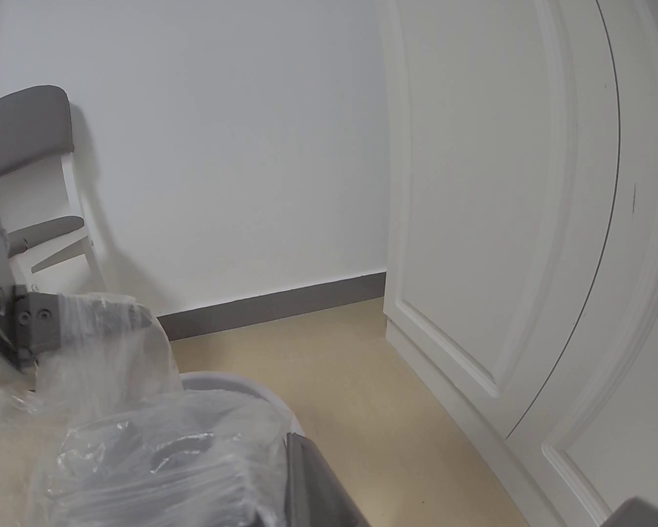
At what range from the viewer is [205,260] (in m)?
0.64

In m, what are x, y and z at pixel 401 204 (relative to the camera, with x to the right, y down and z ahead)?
(0.145, -0.118, 0.507)

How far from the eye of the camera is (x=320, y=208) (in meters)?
0.71

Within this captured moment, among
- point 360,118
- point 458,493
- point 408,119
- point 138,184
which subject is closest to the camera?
point 458,493

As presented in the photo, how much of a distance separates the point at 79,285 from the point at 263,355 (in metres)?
0.58

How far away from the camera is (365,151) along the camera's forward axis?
70.5 cm

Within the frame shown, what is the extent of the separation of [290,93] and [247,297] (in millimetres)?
567

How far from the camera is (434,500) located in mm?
279

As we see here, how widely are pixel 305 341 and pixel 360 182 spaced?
0.47 metres

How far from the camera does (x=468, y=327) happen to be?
37.9 cm

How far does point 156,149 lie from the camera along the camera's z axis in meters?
0.51

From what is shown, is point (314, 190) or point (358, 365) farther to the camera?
point (314, 190)

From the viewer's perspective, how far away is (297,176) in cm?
66.1

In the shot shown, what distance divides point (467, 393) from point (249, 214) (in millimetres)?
625

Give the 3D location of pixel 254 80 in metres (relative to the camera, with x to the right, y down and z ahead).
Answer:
(-0.160, -0.456, 0.545)

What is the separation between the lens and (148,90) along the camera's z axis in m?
0.45

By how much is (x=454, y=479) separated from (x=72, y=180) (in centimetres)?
98.3

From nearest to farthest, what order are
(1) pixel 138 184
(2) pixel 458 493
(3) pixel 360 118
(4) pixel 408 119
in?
1. (2) pixel 458 493
2. (4) pixel 408 119
3. (1) pixel 138 184
4. (3) pixel 360 118

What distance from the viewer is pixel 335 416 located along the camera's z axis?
0.44m

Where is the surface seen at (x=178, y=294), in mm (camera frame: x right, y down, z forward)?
(-426, 78, 630)

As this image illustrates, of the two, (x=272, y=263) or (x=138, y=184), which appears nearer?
(x=138, y=184)

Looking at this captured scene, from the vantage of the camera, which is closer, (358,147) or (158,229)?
(158,229)

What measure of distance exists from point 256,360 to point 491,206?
0.58m
